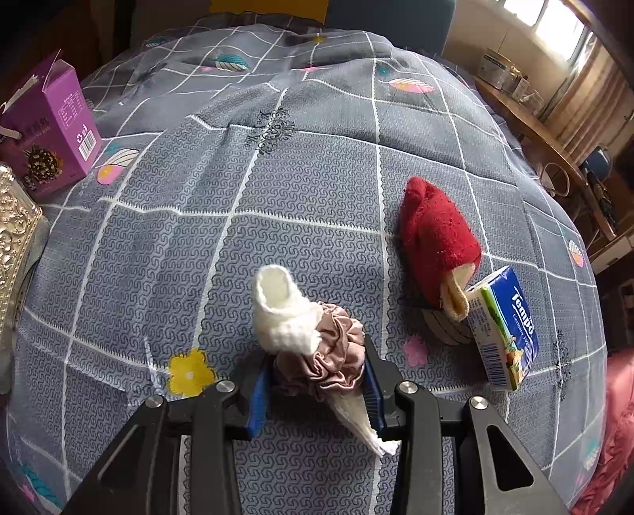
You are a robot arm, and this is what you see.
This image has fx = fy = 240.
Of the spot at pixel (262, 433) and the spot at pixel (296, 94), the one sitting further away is the spot at pixel (296, 94).
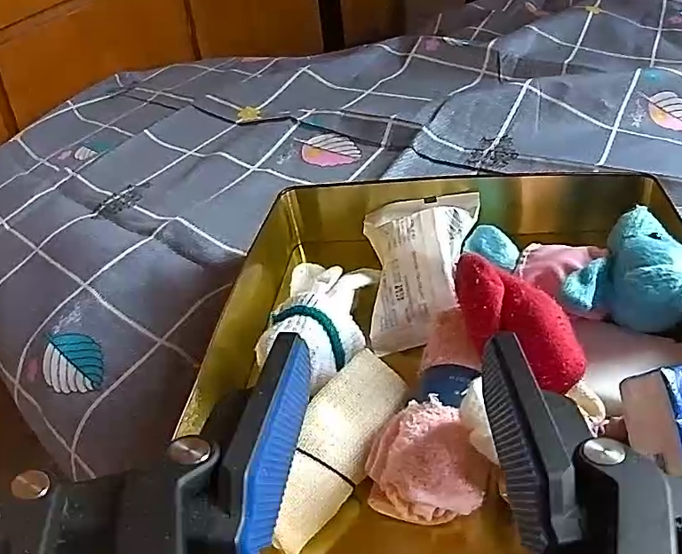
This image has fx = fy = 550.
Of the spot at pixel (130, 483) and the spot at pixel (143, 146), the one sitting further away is the spot at pixel (143, 146).
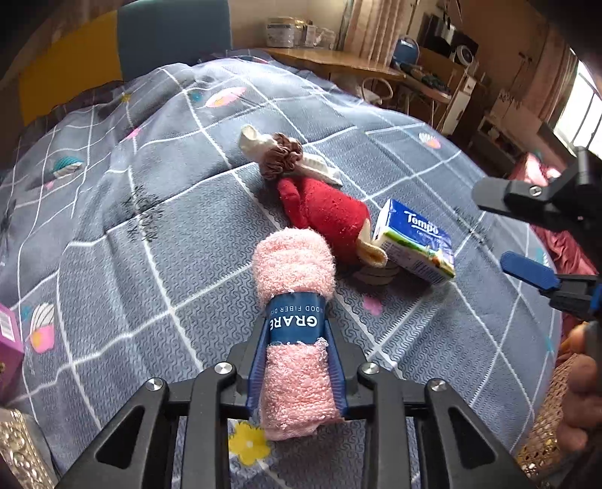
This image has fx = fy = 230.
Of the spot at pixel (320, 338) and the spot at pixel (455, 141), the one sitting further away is the spot at pixel (455, 141).
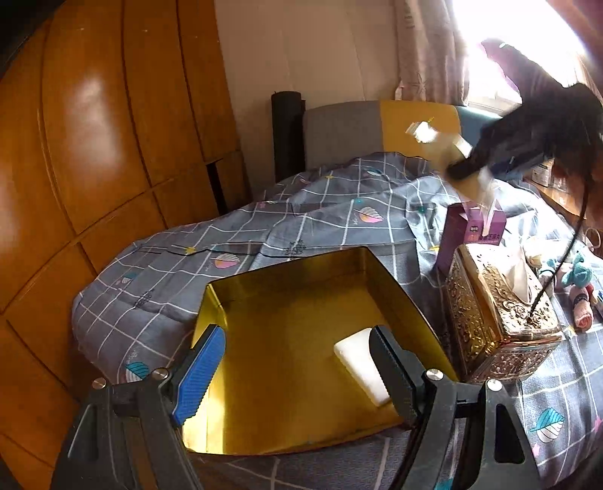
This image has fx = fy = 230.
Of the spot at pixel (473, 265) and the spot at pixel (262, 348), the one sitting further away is the spot at pixel (262, 348).
